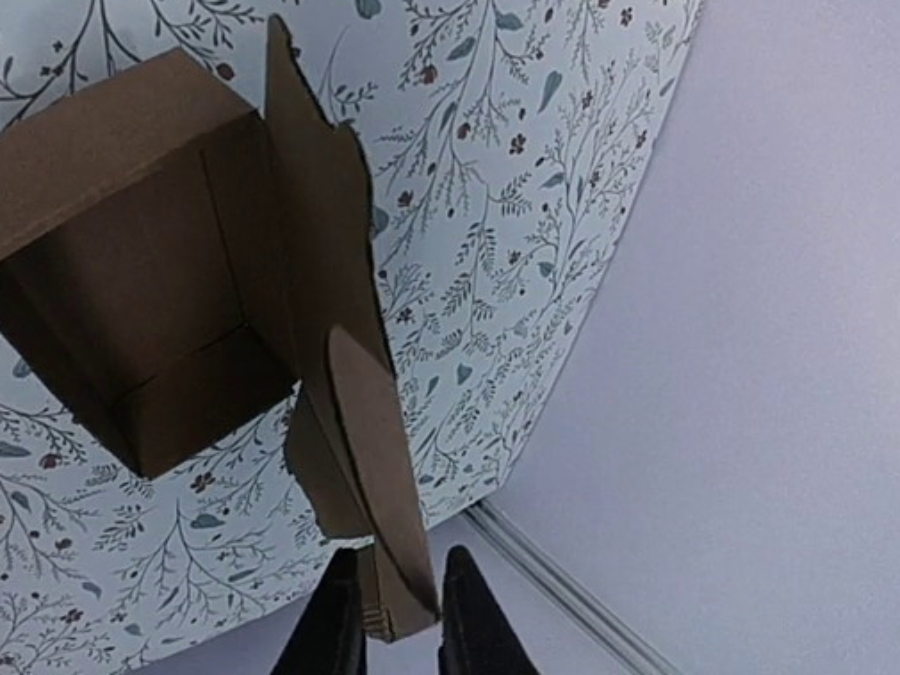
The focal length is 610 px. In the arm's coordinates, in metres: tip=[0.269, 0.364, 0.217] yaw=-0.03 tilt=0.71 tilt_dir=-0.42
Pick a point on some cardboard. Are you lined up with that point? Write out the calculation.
Cardboard: at (163, 243)
Where the gripper would land if it went straight down: (72, 143)
Offset right in the image ≈ 0.025 m
Offset up in the image ≈ -0.059 m
Image right, in the arm's axes = (cos(yaw), sin(yaw)) = (cos(-0.03), sin(-0.03)) = (1.000, -0.030)
Image up, in the arm's axes = (-sin(yaw), cos(yaw)) = (0.030, 1.000)
Move = offset right · image right + offset up · image up = 0.025 · (1.000, -0.030) + (-0.059) · (0.030, 1.000) = (0.023, -0.060) m
New position = tip + move = (0.269, 0.364) + (0.023, -0.060) = (0.292, 0.304) m
Length of the move = √(0.023² + (-0.060)²) = 0.064 m
Lined up (within 0.02 m)? 0.064 ≥ 0.02, so no
